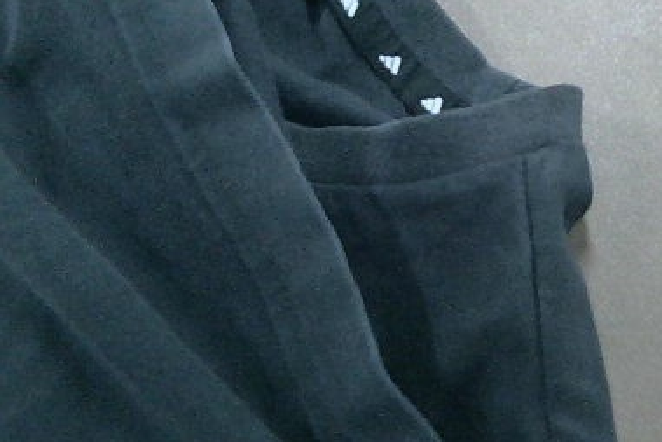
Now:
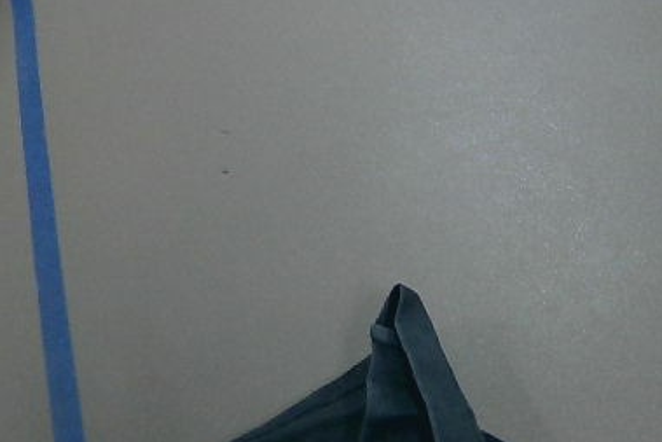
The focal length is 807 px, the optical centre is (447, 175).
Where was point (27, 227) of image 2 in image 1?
out of view
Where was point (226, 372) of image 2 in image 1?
out of view
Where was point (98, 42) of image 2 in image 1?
out of view
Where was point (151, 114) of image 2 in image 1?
out of view
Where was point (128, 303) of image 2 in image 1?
out of view
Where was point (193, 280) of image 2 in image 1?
out of view
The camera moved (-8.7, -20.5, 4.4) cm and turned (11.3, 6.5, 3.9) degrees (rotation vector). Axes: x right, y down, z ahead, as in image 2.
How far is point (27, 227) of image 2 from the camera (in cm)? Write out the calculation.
In image 1: out of view, so can't triangulate
Estimated depth ≈ 32.4 cm
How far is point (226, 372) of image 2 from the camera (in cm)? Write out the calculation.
In image 1: out of view, so can't triangulate
Estimated depth ≈ 28.2 cm
